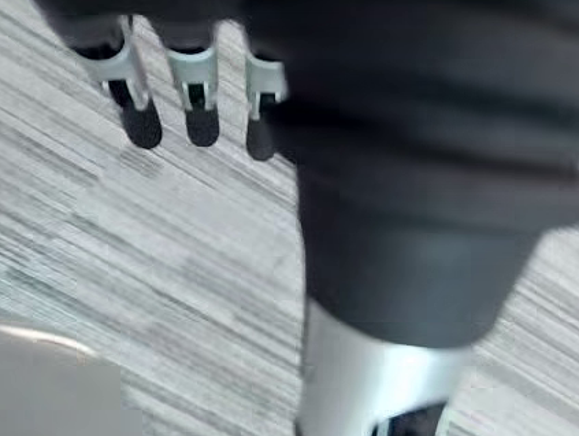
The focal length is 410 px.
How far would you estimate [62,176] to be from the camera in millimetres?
492

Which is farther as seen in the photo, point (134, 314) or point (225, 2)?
point (134, 314)

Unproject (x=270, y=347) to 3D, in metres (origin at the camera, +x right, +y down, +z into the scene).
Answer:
(-0.026, 0.168, 0.533)

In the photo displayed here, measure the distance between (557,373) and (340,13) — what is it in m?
0.813

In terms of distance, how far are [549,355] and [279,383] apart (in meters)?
0.458

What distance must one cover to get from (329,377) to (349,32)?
4.5 cm

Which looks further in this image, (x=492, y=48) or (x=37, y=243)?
(x=37, y=243)

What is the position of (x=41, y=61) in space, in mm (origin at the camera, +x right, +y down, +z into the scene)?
(-320, -201, 518)

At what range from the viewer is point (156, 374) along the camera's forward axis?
474mm

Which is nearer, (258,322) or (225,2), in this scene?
(225,2)

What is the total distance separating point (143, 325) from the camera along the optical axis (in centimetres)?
48.3

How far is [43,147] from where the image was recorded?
493 millimetres

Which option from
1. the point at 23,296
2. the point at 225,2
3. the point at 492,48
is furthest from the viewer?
the point at 23,296

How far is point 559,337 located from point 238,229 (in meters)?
0.558

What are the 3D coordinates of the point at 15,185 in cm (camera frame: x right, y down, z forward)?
(-32.4, -3.8, 47.1)

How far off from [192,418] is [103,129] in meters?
0.376

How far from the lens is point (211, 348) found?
50.6 cm

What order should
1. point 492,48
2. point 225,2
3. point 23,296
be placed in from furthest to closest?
point 23,296 > point 225,2 > point 492,48

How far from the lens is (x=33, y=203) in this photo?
473 millimetres

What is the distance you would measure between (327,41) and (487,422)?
715 millimetres

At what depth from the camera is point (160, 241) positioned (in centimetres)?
51.6

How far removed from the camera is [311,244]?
0.056 meters

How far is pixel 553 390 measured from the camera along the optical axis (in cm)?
67.6
